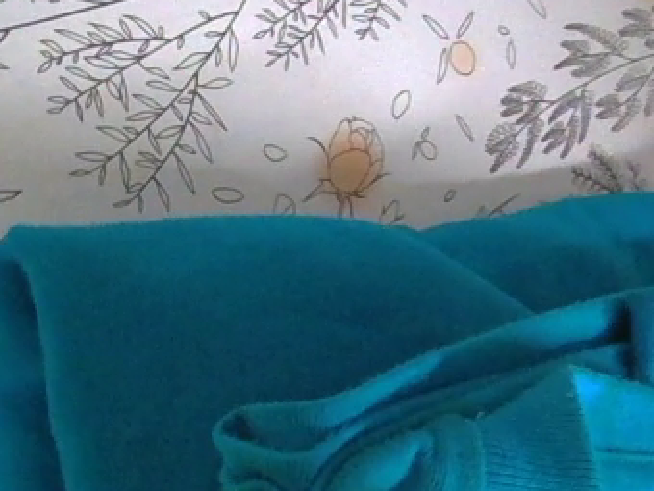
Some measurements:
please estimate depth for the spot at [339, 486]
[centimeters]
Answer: 9.3 centimeters
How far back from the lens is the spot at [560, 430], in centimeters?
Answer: 10.5 centimeters
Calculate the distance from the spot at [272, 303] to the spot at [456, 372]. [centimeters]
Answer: 4.0 centimeters
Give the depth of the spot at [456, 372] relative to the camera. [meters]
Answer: 0.114 meters
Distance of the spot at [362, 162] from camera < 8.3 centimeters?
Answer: no
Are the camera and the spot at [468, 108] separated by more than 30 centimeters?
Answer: no
